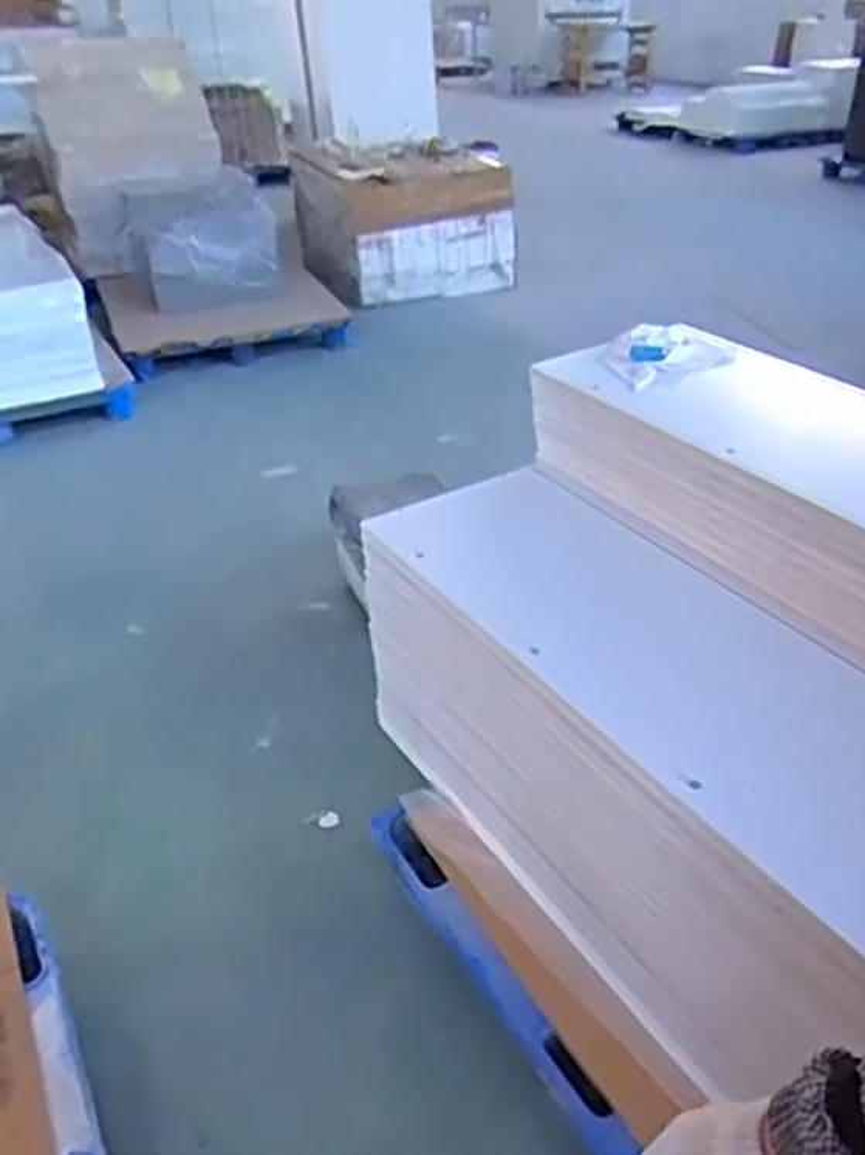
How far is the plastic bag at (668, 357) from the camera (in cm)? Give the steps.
Edges: (611, 370), (723, 341)
Real span ≈ 22.4 cm
Span in the image = sqrt((723 - 611)^2 + (370 - 341)^2) = 116 px
Focal length ≈ 920 px
Depth = focal length * real span / span in the image = 920 * 22.4 / 116 = 177.7 cm
